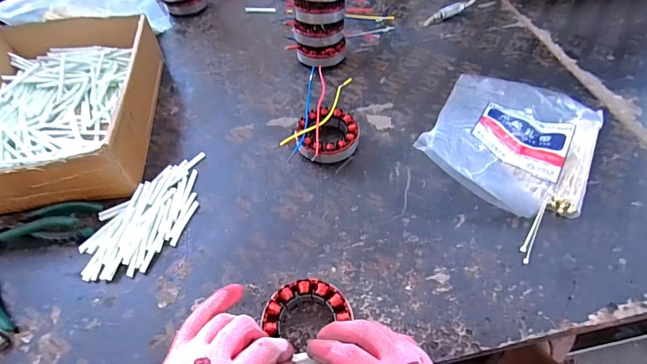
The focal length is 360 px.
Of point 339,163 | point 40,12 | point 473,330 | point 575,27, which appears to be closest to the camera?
point 473,330

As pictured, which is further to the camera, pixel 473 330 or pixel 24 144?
pixel 24 144

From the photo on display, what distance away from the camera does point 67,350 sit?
14.06 inches

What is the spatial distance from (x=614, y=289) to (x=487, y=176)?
0.17 m

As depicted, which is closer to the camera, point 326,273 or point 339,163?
point 326,273

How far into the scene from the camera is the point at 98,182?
1.423 feet

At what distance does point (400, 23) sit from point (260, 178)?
0.44 metres

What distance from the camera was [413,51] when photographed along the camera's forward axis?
2.115 ft

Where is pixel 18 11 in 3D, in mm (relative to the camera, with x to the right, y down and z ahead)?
(-470, -262, 551)

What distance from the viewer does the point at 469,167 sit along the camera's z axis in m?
0.42

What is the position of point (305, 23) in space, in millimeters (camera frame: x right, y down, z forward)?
(-31, -262, 593)

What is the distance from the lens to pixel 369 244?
1.370 ft

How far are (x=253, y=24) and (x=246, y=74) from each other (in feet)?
0.51

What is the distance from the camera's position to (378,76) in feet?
1.99

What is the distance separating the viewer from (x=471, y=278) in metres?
0.39

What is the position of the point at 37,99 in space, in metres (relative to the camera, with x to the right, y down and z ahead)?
(-0.440, -0.126, 0.550)

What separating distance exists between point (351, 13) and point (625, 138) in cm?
51.3

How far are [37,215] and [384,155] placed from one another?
44.5cm

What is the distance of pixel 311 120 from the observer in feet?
1.65

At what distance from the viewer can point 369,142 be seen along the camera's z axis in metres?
0.51

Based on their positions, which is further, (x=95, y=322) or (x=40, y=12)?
(x=40, y=12)

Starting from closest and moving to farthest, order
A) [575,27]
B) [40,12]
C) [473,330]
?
[473,330]
[40,12]
[575,27]

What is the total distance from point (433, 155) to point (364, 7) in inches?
18.07
